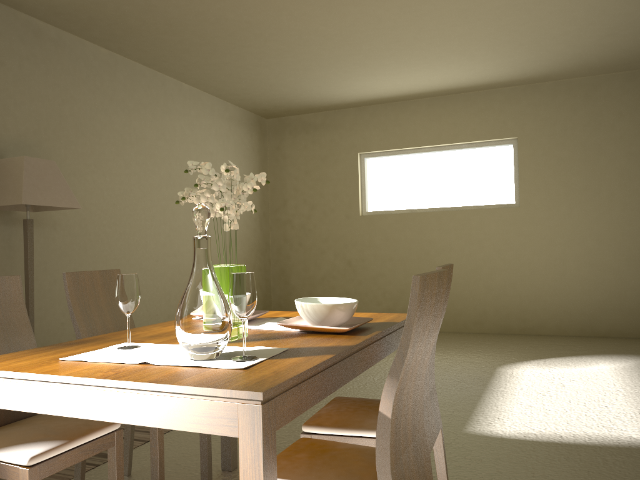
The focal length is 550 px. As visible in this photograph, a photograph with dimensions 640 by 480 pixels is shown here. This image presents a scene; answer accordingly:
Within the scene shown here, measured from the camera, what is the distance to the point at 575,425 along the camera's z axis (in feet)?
10.8

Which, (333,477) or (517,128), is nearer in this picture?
(333,477)

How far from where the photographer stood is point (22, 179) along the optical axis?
3706 mm

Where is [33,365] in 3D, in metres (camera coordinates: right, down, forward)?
(-0.78, 0.34, 1.51)

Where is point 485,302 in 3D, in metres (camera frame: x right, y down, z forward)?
(2.03, 0.76, 6.80)

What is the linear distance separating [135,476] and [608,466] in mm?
2295

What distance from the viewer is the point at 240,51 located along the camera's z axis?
5277 millimetres

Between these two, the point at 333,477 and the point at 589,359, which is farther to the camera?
the point at 589,359

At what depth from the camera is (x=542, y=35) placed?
5083mm

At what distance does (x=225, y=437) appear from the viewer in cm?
275

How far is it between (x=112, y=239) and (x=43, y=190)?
134 cm

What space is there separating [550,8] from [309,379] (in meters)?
4.28

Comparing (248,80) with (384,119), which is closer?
(248,80)

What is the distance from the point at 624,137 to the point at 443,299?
5.71 meters

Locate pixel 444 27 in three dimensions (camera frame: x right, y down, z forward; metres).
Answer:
(1.08, -1.85, 4.83)

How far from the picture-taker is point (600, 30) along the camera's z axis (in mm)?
5004

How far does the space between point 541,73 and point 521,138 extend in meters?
0.79

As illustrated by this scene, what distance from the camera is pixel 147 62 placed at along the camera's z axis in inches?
216

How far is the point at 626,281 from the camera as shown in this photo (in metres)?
6.21

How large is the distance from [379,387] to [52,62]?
3733 mm

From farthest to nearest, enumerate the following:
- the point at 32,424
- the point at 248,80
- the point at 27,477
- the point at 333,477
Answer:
the point at 248,80 > the point at 32,424 > the point at 27,477 > the point at 333,477

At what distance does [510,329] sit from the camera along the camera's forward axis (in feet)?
21.9

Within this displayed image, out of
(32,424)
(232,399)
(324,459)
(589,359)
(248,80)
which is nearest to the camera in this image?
(232,399)
